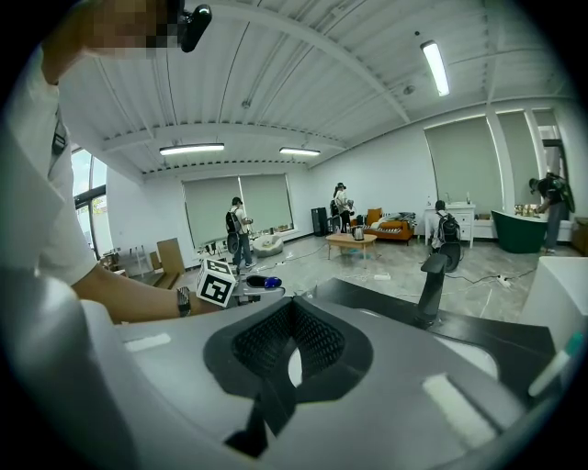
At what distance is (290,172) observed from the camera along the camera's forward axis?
4971mm

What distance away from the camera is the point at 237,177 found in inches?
165.96

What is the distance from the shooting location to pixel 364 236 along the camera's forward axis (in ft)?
7.533

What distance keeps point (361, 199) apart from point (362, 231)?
2.201 m

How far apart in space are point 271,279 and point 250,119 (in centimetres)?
289.2

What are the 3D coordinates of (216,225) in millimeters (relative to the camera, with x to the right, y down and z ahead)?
(-2436, -166, 3955)

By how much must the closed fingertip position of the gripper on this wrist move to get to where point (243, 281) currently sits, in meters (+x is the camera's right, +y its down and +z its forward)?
(-0.119, 0.070, 0.207)

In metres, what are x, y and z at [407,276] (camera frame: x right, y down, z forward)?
(1.546, 0.635, 1.549)

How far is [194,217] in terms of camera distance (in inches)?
141.19

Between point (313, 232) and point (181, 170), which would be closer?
point (181, 170)

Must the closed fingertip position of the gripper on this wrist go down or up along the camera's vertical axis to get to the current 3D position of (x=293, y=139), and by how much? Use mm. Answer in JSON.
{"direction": "up", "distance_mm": 2120}

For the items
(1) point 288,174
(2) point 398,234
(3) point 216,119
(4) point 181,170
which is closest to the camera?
(3) point 216,119

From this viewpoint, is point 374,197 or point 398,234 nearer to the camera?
point 398,234

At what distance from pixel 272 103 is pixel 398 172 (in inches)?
126.91

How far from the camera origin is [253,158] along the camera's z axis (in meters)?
3.955

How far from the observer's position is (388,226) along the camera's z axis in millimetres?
2827

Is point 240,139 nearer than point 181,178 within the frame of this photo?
Yes

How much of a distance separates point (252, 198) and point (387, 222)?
13.267ft

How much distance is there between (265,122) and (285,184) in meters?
2.814

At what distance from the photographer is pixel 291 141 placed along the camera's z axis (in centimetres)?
333.9

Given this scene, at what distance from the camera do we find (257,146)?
10.671ft

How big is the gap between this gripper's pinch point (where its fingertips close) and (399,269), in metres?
2.387

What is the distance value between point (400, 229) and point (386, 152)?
2.039 meters

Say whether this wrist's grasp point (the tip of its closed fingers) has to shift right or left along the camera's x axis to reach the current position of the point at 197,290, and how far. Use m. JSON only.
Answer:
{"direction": "left", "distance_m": 0.180}

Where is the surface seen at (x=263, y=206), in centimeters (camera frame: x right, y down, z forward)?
(-110.8, -85.9, 471.1)

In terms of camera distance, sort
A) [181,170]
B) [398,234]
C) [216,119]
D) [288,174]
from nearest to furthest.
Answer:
[216,119], [398,234], [181,170], [288,174]

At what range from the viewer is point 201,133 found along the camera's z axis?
6.037 feet
